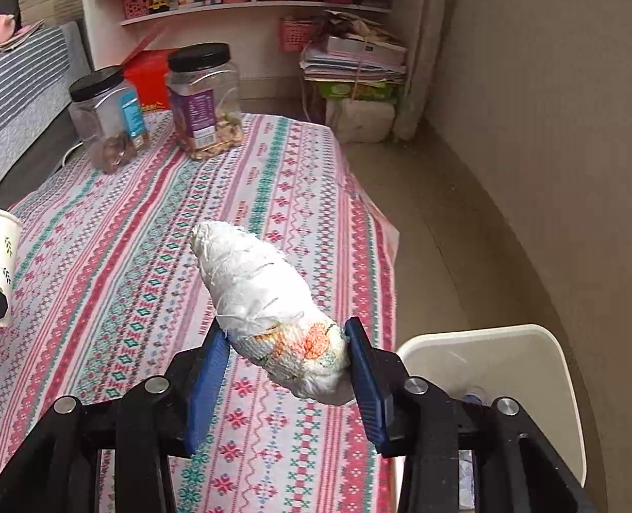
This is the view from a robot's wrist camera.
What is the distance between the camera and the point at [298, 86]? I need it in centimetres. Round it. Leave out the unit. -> 119
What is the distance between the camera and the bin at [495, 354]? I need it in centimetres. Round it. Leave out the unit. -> 32
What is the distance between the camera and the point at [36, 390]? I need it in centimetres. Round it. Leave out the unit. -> 20
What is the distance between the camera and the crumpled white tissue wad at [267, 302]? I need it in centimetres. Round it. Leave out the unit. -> 10
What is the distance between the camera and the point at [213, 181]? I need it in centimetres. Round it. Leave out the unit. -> 42
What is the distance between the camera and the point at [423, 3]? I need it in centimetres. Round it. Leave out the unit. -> 67
